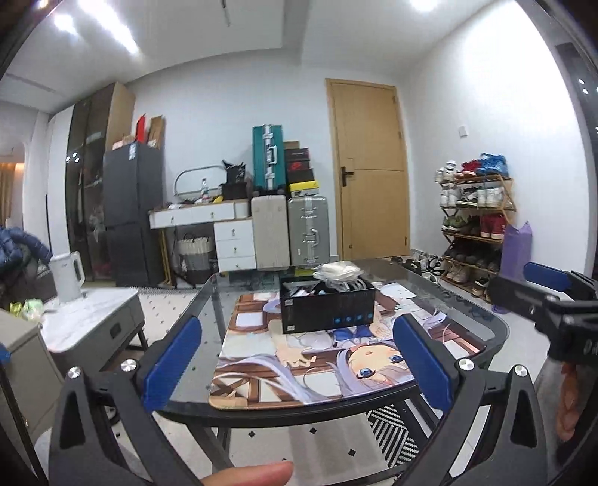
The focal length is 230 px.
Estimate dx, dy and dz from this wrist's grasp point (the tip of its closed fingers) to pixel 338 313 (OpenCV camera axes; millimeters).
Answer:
(74, 81, 270)

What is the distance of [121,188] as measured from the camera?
1.679 m

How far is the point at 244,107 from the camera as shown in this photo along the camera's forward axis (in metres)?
2.132

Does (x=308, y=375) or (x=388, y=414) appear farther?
(x=388, y=414)

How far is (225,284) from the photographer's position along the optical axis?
711 millimetres

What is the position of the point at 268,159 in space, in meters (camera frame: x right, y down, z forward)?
(-0.249, -0.773, 1.869)

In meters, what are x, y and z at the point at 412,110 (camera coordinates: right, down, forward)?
(1.387, -1.681, 2.155)

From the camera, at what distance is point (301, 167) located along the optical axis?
2016 mm

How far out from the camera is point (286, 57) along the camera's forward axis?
203.7 cm

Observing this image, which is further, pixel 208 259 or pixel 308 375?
pixel 208 259

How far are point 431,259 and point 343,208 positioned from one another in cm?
108.4

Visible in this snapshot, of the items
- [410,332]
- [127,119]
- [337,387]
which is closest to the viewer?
[410,332]

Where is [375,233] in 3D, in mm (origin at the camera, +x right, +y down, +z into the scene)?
(898, -176, 2553)

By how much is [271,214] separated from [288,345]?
64.31 inches

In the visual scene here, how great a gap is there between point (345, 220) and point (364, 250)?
0.421m

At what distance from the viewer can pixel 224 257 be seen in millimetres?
1967

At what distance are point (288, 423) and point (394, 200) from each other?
267.9 centimetres

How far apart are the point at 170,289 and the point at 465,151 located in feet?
9.798

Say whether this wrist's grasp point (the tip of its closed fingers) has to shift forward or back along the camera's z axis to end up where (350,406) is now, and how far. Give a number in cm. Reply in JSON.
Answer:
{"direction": "forward", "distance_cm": 9.1}

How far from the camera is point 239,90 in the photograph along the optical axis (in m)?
2.082

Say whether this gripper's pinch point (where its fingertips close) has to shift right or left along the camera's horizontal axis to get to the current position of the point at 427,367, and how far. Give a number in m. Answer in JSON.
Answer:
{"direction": "right", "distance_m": 0.052}

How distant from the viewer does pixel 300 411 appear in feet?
0.720

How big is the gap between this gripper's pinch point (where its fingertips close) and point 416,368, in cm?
7.4

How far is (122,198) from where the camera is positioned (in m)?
1.698

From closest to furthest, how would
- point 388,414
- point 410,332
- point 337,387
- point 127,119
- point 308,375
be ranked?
point 410,332 → point 337,387 → point 308,375 → point 388,414 → point 127,119

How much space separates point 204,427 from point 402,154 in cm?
293.8

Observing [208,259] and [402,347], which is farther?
[208,259]
